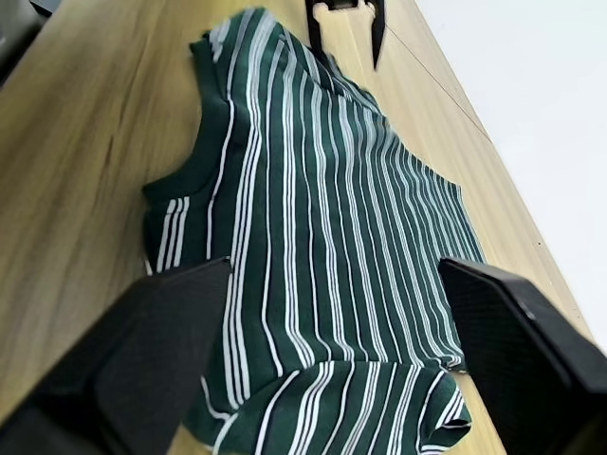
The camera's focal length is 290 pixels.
Order point (317, 245) and point (395, 251) by distance to the camera: which is closest? Format: JSON
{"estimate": "point (317, 245)"}
how far between point (483, 137) and point (156, 173)
I need it in mm. Format: JSON
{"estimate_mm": 878}
Is it the case that point (351, 85) lies farther from the camera than point (483, 137)? Format: JSON
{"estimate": false}
